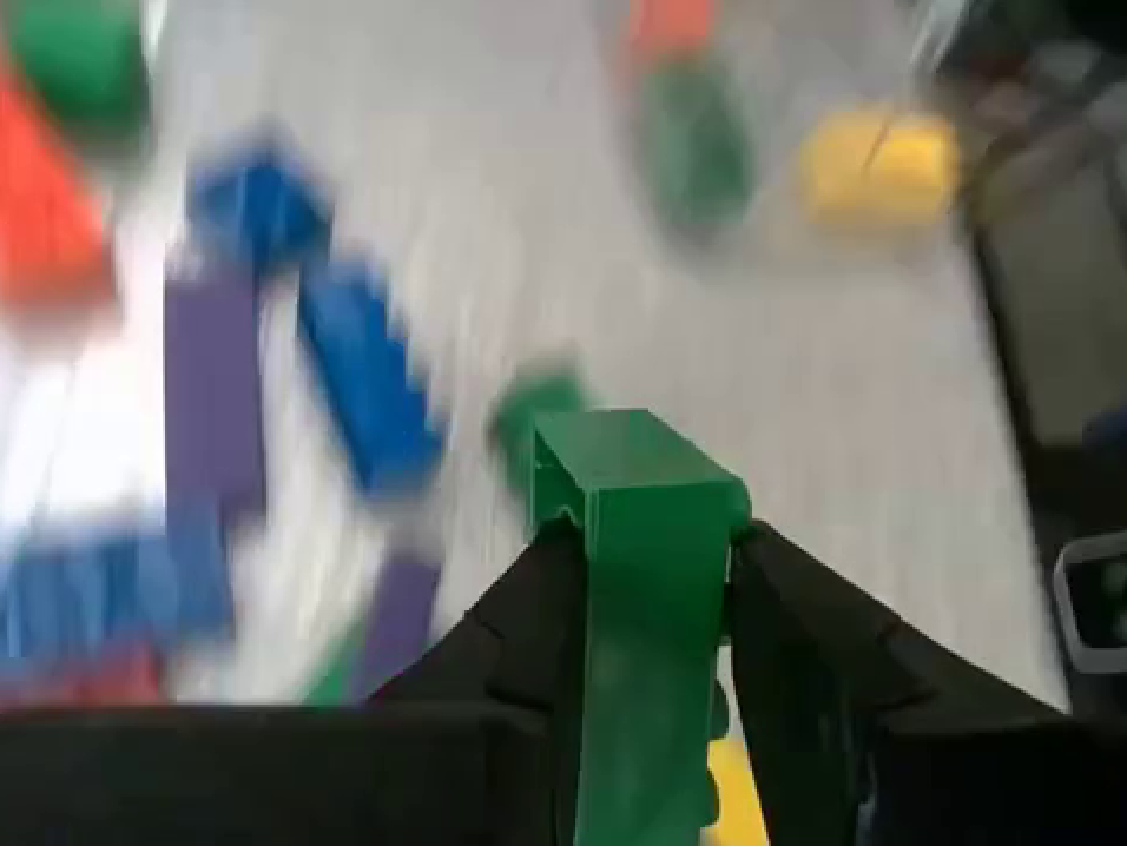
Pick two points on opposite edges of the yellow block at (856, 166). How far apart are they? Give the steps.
Actual size ~ 6.8 cm
Edges: (800, 166), (956, 166)
Apparent size = 956 - 800 = 156 px
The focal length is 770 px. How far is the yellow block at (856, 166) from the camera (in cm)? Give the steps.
Distance from the camera = focal length * actual size / apparent size = 770 * 6.8 / 156 = 33.6 cm
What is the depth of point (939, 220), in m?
0.383
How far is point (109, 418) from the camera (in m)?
0.213
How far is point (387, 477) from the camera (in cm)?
20.9
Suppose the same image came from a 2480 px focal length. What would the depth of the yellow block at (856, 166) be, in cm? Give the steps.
Distance from the camera = focal length * actual size / apparent size = 2480 * 6.8 / 156 = 108.1 cm
